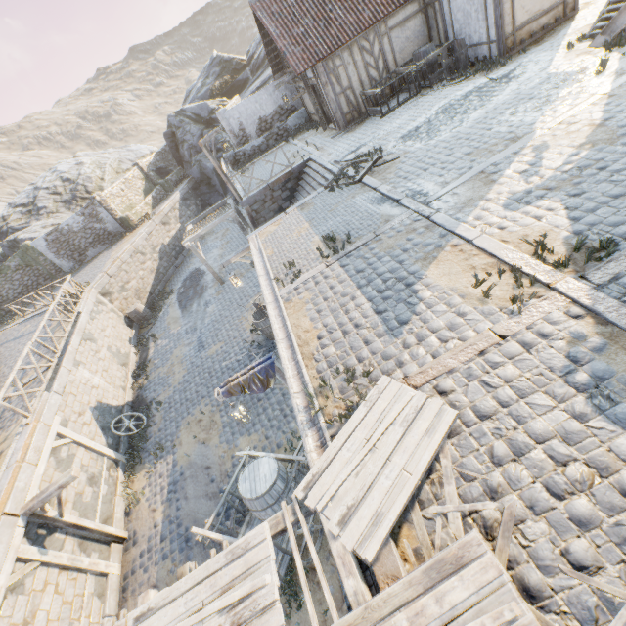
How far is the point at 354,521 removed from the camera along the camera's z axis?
11.5 feet

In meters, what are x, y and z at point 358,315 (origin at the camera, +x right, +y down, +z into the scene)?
(0.88, 0.05, 6.07)

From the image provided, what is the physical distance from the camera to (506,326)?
448 cm

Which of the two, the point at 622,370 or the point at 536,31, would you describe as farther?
the point at 536,31

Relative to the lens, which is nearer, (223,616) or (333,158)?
(223,616)

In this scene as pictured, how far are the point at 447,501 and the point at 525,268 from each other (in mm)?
3660

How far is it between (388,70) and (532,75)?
22.7 ft

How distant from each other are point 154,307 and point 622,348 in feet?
71.6

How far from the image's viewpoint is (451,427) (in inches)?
152

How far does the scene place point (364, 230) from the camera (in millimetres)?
8164

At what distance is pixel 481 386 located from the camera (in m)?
4.08

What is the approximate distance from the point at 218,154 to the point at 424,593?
2985 cm

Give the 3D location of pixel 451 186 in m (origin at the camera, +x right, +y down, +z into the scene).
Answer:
(3.35, -3.06, 7.57)

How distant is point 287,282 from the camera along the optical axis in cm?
822

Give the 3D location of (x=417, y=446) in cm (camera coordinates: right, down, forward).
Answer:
(128, 164, 384)

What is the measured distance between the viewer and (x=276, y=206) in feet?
52.4

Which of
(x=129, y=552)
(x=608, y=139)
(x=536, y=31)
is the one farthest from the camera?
(x=536, y=31)

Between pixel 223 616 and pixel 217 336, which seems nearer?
pixel 223 616

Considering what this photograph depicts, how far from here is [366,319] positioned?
5895 millimetres

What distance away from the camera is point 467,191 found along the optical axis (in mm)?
7152

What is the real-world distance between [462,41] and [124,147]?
37.3 meters

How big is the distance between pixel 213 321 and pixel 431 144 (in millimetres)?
11789

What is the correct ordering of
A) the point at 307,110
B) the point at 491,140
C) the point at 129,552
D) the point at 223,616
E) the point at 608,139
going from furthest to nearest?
1. the point at 307,110
2. the point at 129,552
3. the point at 491,140
4. the point at 608,139
5. the point at 223,616
